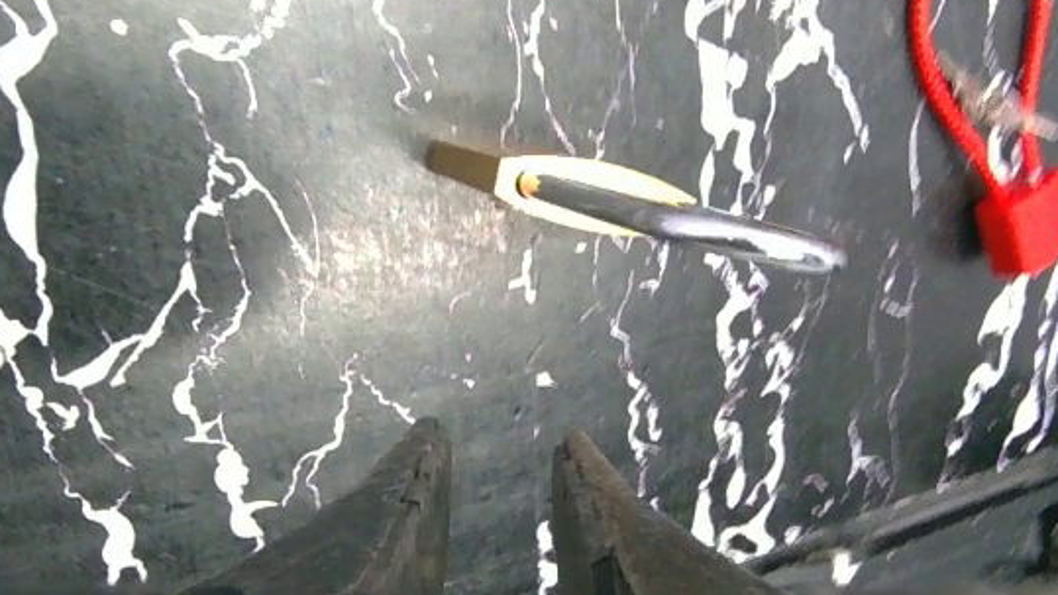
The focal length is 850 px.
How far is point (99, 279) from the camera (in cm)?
20.6
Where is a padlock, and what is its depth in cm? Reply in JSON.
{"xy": [1025, 213], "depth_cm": 31.1}
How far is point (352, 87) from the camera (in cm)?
21.7
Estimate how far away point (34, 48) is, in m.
0.186
